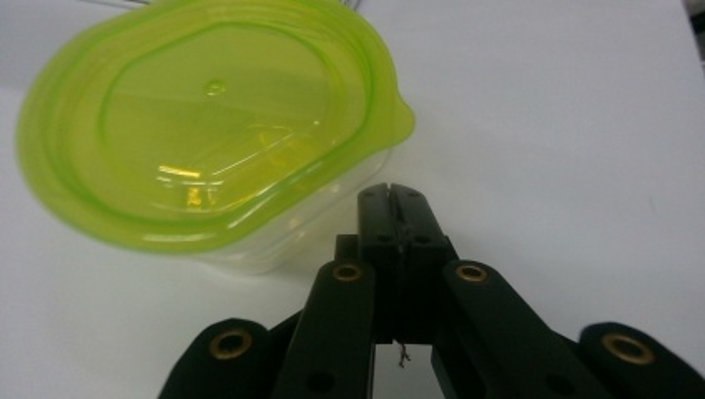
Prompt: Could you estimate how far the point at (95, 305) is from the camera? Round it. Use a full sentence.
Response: The range from the camera to the point at (95, 305) is 13 cm.

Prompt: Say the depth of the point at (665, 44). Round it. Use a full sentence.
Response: The camera's distance to the point at (665, 44) comes out to 20 cm.

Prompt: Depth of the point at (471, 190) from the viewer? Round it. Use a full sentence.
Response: The depth at the point at (471, 190) is 16 cm.

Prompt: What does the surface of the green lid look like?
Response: It is smooth, shiny and see-through, with a raised rim and light reflections on it.

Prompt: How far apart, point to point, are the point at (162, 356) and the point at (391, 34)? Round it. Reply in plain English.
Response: Straight-line distance, the point at (162, 356) to the point at (391, 34): 20 cm.

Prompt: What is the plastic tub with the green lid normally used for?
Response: It is normally used for storing food or other small items.

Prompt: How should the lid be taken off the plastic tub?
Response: Lift it by the tab while holding the tub steady.

